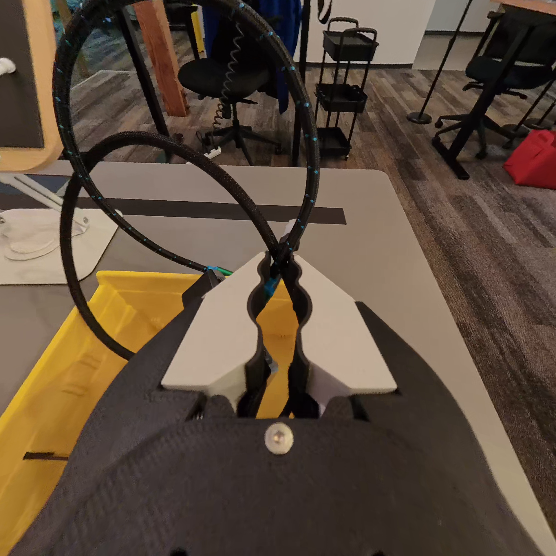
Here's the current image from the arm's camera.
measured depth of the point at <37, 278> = 0.339 m
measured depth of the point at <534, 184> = 1.720 m
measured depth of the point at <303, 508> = 0.041 m
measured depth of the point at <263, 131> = 2.220 m
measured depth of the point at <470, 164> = 1.909 m
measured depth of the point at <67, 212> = 0.141 m
